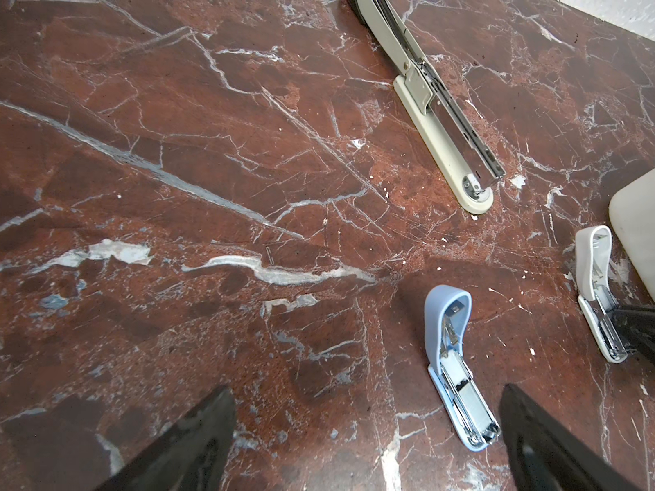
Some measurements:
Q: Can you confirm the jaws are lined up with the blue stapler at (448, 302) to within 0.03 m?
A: No
